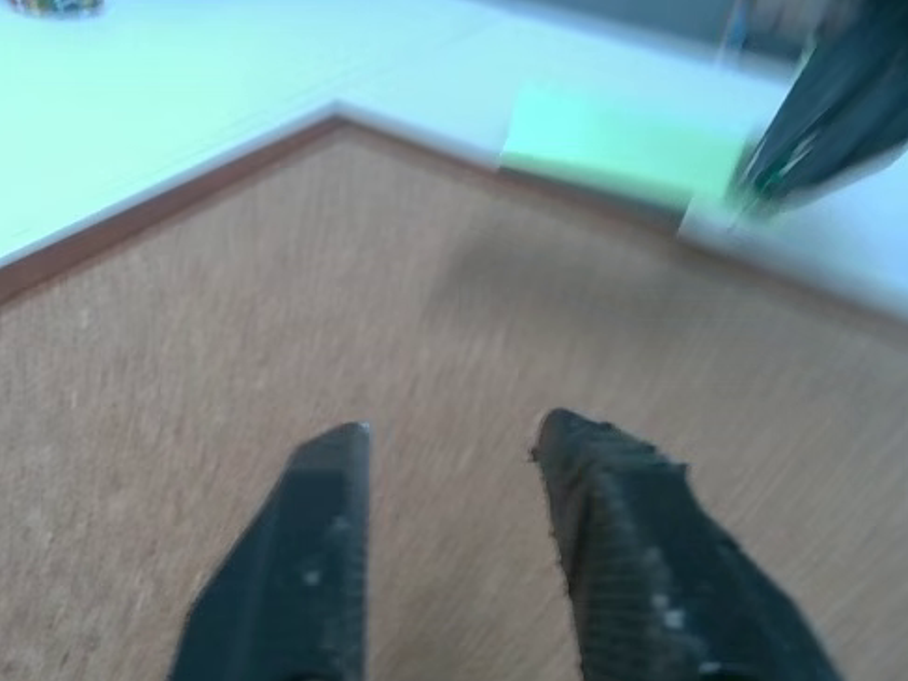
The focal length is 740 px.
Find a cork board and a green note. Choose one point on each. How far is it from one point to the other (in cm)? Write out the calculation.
Cork board: at (28, 493), depth ≈ 16.9 cm
Green note: at (582, 138), depth ≈ 21.1 cm
Difference across the image ≈ 16.9 cm
Depth difference = 21.1 − 16.9 = 4.2 cm
Distance = √(difference across the image² + depth difference²) = √(16.9² + 4.2²) = 17.4 cm
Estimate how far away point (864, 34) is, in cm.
19.3
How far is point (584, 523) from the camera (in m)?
0.080
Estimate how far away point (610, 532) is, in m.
0.072
